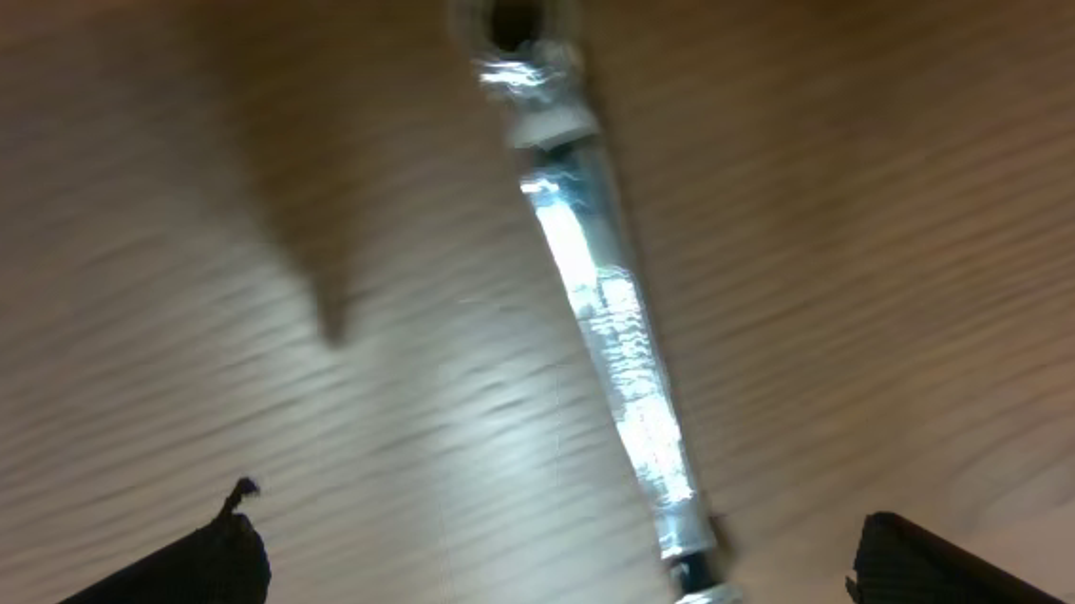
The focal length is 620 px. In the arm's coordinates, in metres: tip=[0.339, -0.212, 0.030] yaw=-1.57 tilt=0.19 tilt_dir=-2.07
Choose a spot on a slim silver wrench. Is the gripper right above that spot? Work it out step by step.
Slim silver wrench: pixel (515, 31)
Where the gripper would land: (522, 405)
Offset right in the picture: about 0.000 m
Offset up in the picture: about 0.071 m
Picture right, in the arm's axes = (cos(yaw), sin(yaw)) = (cos(-1.57), sin(-1.57)) = (0.001, -1.000)
Picture up, in the arm's axes = (-sin(yaw), cos(yaw)) = (1.000, 0.001)
Move = offset right * picture right + offset up * picture up = 0.000 * (0.001, -1.000) + 0.071 * (1.000, 0.001) = (0.071, 0.000) m
New position = tip + move = (0.339, -0.212) + (0.071, 0.000) = (0.410, -0.212) m
Length of the move = sqrt(0.071^2 + 0.000^2) = 0.071 m
Lined up (within 0.02 m)? 0.071 >= 0.02, so no
